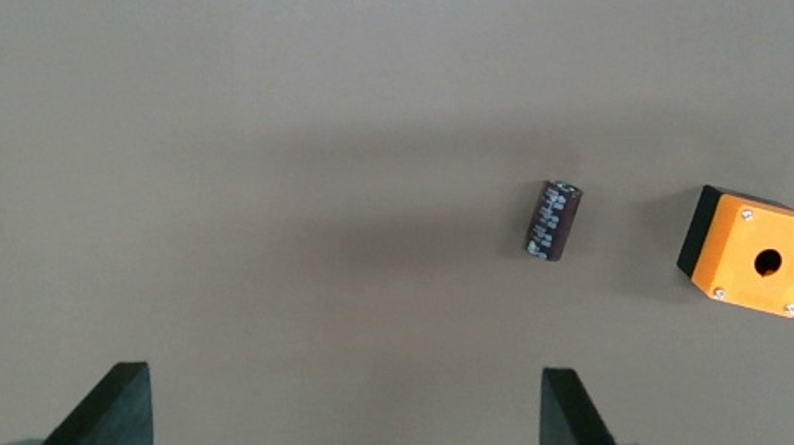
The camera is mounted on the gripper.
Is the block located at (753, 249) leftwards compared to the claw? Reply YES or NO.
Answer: NO
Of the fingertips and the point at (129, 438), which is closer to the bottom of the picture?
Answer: The point at (129, 438) is nearer the bottom of the picture than the fingertips.
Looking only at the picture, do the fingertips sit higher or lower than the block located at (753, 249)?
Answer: In the picture, the fingertips appear lower than the block located at (753, 249).
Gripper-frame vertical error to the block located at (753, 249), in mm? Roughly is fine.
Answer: The up/down move of the end effector in its own frame that lines it up with the block located at (753, 249) is 62 millimetres down.
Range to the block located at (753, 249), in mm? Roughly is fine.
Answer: The camera is 505 millimetres from the block located at (753, 249).
